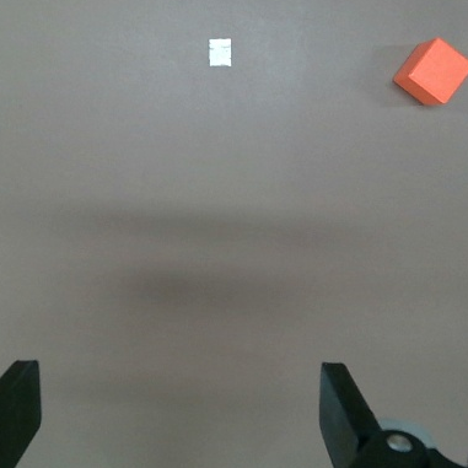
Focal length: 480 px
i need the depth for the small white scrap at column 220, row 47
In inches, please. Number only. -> 21
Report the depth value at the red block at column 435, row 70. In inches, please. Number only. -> 19
